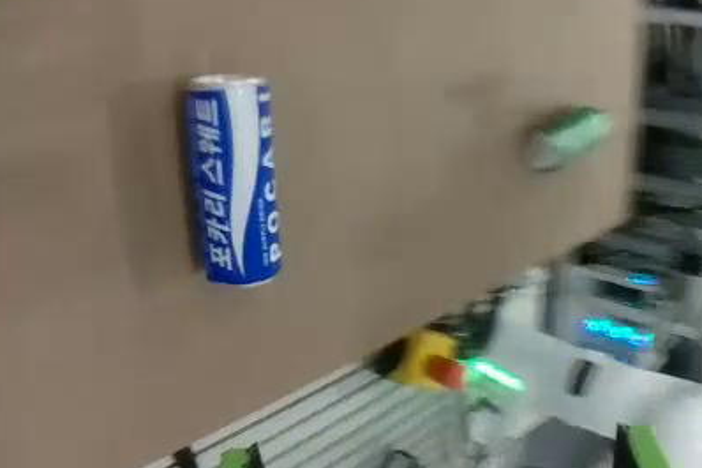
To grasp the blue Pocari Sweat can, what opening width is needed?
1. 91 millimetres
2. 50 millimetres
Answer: 2. 50 millimetres
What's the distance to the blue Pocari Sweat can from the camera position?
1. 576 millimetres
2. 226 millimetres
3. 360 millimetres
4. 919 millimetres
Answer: 3. 360 millimetres
